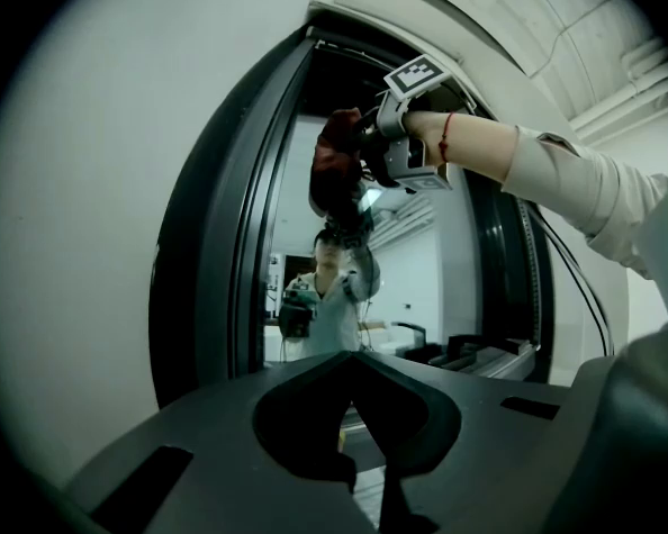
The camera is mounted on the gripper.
<question>the camera and the spot at 463,233 less than 30 centimeters apart? Reply YES or NO.</question>
<answer>NO</answer>
<question>Guess how far the spot at 265,254 is from the lens.</question>
<answer>28.2 centimeters</answer>
<question>How far is the spot at 228,329 from where the picture was taken?</question>
<answer>13.0 centimeters</answer>
<question>If you stretched a string from the spot at 228,329 straight to the spot at 237,177, how long would it be?</question>
<answer>14.0 centimeters</answer>
<question>How far away does the spot at 399,202 sit from the point where this was shot?</question>
<answer>272.2 centimeters</answer>
<question>If I'm looking through this camera, how far away is the spot at 258,137?</question>
<answer>15.3 centimeters</answer>
